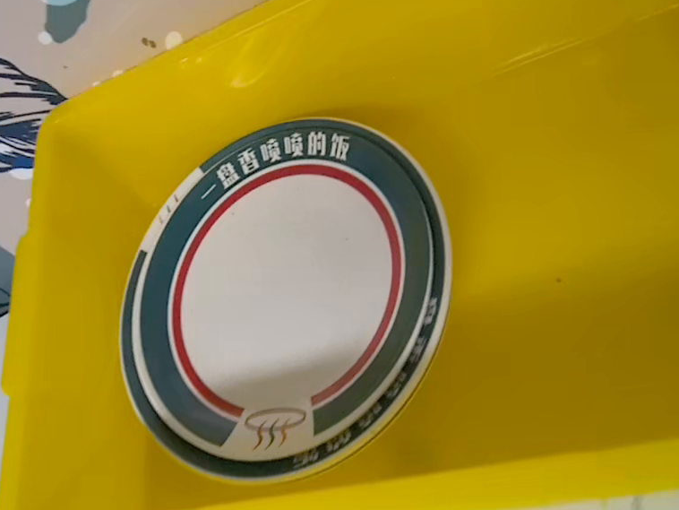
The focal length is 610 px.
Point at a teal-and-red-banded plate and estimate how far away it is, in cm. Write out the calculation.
Pixel: (284, 313)
Edge pixels: (227, 479), (346, 122)
Size in pixels = √((346 − 227)² + (479 − 122)²) = 376 px
Real size ≈ 19.1 cm
Depth = focal length × real size ÷ size in pixels = 610 × 19.1 ÷ 376 = 31.0 cm
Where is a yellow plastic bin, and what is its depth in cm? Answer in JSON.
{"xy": [654, 56], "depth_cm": 30.6}
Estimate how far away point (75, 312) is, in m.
0.342
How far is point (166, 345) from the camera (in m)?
0.350
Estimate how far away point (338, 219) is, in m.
0.338
